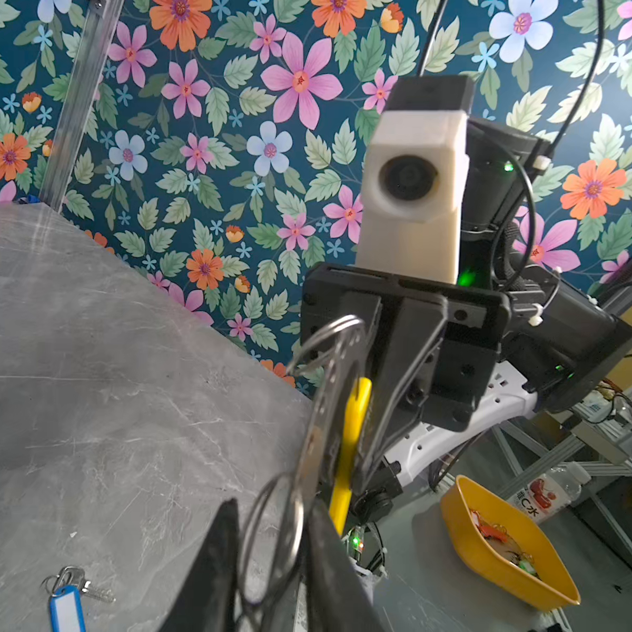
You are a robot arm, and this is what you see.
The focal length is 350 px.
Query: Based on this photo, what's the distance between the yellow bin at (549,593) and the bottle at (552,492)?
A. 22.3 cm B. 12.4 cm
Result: A. 22.3 cm
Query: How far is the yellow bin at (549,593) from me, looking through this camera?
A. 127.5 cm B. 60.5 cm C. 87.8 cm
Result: B. 60.5 cm
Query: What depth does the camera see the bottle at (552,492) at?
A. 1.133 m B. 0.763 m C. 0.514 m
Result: B. 0.763 m
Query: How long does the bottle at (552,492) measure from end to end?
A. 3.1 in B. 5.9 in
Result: B. 5.9 in
